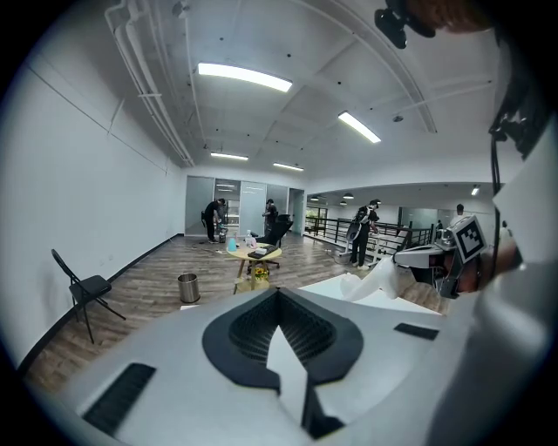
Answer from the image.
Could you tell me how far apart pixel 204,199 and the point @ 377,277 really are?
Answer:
5.43 m
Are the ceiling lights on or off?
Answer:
On
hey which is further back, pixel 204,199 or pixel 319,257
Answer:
pixel 204,199
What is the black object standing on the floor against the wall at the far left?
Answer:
A chair
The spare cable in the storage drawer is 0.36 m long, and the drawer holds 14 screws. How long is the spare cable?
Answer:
0.36 m
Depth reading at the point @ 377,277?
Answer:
0.23 m
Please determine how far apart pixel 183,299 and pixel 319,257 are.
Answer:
3.04 m
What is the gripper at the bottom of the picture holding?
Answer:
It doesn't appear to be holding anything.
